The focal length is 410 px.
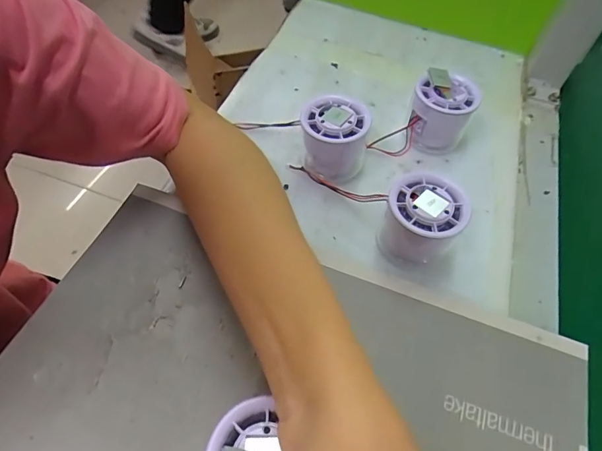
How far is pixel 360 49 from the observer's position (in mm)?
500

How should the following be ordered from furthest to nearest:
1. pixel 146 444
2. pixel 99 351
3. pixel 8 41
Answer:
pixel 99 351 → pixel 146 444 → pixel 8 41

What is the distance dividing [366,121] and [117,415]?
0.895 ft

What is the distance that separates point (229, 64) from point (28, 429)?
931mm

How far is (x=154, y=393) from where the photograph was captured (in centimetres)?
25.6

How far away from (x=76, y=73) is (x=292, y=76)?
0.849 ft

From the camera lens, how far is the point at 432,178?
0.31 meters

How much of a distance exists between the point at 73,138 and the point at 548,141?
0.43m

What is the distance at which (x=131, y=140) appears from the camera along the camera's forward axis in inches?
11.04

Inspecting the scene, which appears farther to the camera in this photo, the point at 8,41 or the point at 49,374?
the point at 49,374

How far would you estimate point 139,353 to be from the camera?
269 mm

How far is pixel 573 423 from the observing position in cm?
25.9

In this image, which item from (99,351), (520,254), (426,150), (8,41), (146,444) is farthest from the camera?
(426,150)

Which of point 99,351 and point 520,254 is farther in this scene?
point 520,254

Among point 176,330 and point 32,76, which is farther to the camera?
point 176,330

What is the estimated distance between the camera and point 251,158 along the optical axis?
283mm

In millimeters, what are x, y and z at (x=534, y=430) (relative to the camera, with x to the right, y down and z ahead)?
(146, 128, 258)

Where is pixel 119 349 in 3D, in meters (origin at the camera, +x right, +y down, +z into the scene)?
(-0.119, 0.082, 0.271)

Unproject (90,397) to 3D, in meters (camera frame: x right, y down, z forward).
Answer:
(-0.130, 0.107, 0.256)

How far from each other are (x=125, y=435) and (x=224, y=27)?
2.13 metres

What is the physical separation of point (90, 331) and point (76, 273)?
0.05 metres

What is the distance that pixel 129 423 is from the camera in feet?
0.82

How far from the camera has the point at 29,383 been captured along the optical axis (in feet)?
0.86
